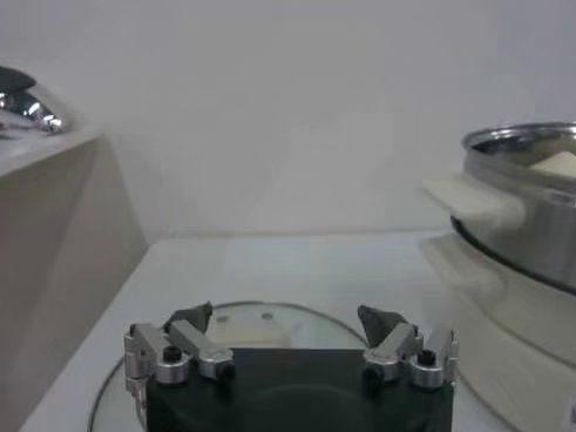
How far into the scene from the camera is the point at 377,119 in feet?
2.074

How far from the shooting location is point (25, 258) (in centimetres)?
71.9

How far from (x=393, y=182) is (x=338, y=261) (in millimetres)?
180

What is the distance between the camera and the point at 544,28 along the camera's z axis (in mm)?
574

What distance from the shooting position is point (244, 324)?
44.0cm

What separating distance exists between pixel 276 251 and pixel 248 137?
0.194m

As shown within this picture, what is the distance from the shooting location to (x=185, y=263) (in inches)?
23.81

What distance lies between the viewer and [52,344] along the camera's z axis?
794 mm

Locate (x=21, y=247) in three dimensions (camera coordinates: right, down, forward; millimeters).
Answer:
(-508, 59, 711)

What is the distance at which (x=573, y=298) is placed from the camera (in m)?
0.251

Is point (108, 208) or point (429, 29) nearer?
point (429, 29)

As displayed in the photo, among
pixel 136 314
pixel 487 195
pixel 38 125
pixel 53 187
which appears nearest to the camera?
pixel 487 195

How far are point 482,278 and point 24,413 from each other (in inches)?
40.93

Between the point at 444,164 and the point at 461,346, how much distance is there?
0.372m

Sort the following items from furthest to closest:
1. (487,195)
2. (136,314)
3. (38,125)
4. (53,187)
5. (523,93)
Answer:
(53,187) > (523,93) > (38,125) > (136,314) > (487,195)

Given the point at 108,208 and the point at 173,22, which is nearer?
the point at 173,22

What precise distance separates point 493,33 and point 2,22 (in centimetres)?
74.4

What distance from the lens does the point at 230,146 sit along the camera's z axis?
0.646 m

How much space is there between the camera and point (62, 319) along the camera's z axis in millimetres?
770

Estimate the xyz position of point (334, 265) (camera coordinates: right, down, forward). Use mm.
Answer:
(70, 75, 586)

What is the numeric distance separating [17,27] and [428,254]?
0.674 metres

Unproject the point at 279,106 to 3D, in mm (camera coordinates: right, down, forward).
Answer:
(-14, -177, 624)

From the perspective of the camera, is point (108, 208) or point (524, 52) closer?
point (524, 52)
